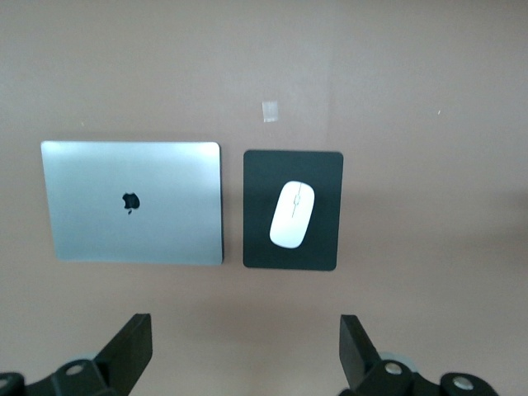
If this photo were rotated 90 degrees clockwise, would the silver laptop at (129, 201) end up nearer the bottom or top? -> Top.
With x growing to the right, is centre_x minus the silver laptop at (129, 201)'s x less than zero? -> No.
